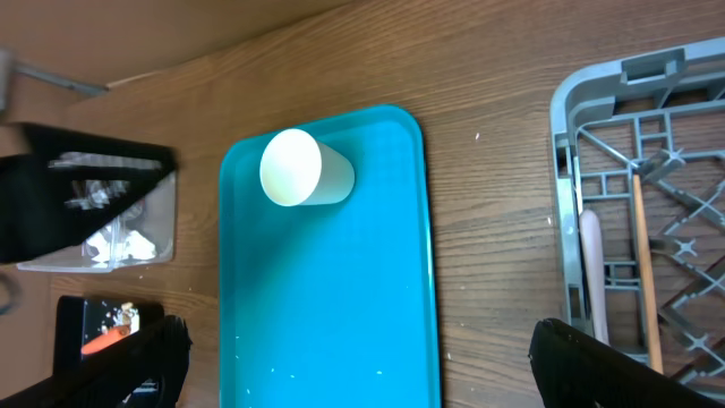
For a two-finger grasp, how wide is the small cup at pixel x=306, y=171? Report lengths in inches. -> 4 inches
